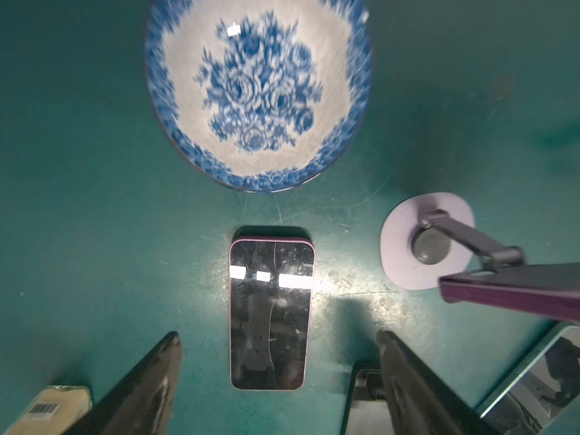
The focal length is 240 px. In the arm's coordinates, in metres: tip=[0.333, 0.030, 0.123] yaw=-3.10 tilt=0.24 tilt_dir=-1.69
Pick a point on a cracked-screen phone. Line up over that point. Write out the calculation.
Cracked-screen phone: pixel (272, 265)
Spot straight below the gripper: (274, 244)
Error right in the picture ≈ -0.003 m
Error up in the picture ≈ -0.017 m
Picture right, in the arm's axes = (cos(yaw), sin(yaw)) = (cos(-3.10), sin(-3.10)) = (-0.999, -0.042)
Picture up, in the arm's axes = (-sin(yaw), cos(yaw)) = (0.042, -0.999)
Move = error right · picture right + error up · picture up = -0.003 · (-0.999, -0.042) + (-0.017) · (0.042, -0.999) = (0.002, 0.017) m
New position = tip + move = (0.333, 0.030) + (0.002, 0.017) = (0.335, 0.047) m
Distance to move = √(0.002² + 0.017²) = 0.017 m
Lined up before the move (within 0.02 m)? 0.017 < 0.02, so yes
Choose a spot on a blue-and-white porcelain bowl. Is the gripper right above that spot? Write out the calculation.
Blue-and-white porcelain bowl: pixel (260, 71)
Spot straight below the gripper: (274, 244)
Error right in the picture ≈ -0.009 m
Error up in the picture ≈ 0.120 m
Picture right, in the arm's axes = (cos(yaw), sin(yaw)) = (cos(-3.10), sin(-3.10)) = (-0.999, -0.042)
Picture up, in the arm's axes = (-sin(yaw), cos(yaw)) = (0.042, -0.999)
Move = error right · picture right + error up · picture up = -0.009 · (-0.999, -0.042) + 0.120 · (0.042, -0.999) = (0.014, -0.120) m
New position = tip + move = (0.333, 0.030) + (0.014, -0.120) = (0.347, -0.090) m
Distance to move = √(0.014² + (-0.120)²) = 0.121 m
Lined up (within 0.02 m)? 0.121 ≥ 0.02, so no
